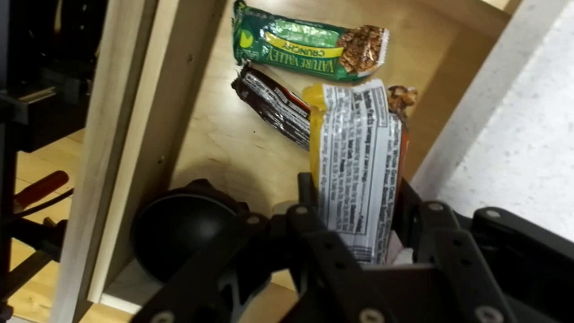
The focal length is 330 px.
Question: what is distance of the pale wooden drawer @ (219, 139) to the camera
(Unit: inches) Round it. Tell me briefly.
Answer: Close to 13 in.

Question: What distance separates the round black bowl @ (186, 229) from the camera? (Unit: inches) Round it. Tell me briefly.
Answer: Approximately 14 in.

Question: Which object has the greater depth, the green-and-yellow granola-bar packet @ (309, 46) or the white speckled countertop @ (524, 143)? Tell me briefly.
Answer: The more distant is the green-and-yellow granola-bar packet.

